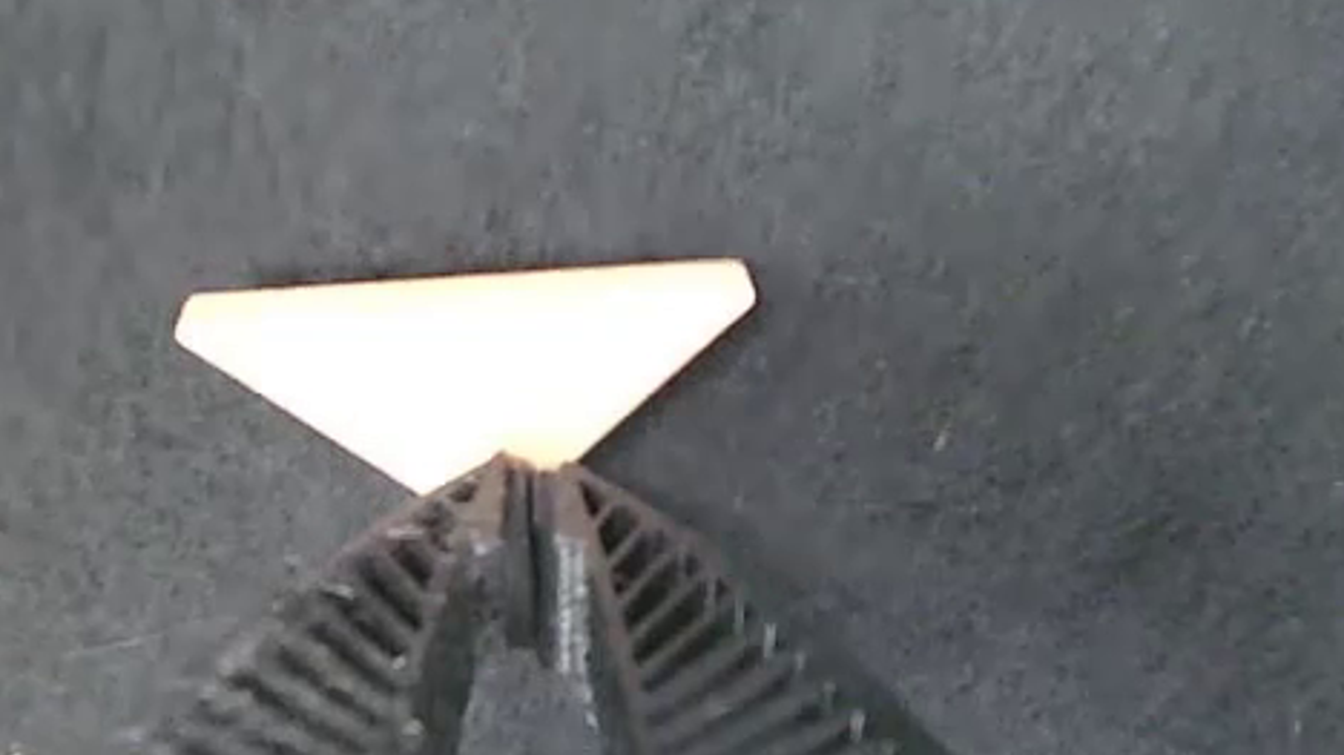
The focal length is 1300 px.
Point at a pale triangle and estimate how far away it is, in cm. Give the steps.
Position in the image: (472, 345)
Endpoints: (463, 273), (477, 462)
Apparent size = sqrt((477 - 463)**2 + (462 - 273)**2) = 190 px
Real size ~ 1.8 cm
Depth = focal length * real size / apparent size = 1300 * 1.8 / 190 = 12.3 cm
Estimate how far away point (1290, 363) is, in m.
0.118
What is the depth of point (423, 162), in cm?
11.1
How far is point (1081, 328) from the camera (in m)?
0.116
